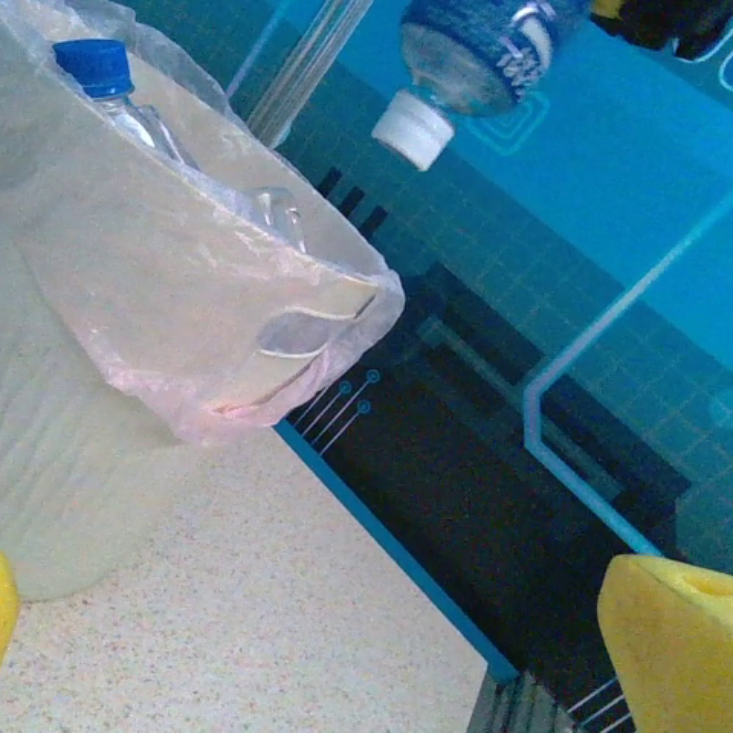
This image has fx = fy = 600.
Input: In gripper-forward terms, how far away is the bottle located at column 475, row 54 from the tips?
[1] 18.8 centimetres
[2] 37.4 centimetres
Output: 1
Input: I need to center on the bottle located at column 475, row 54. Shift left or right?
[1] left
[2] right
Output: 2
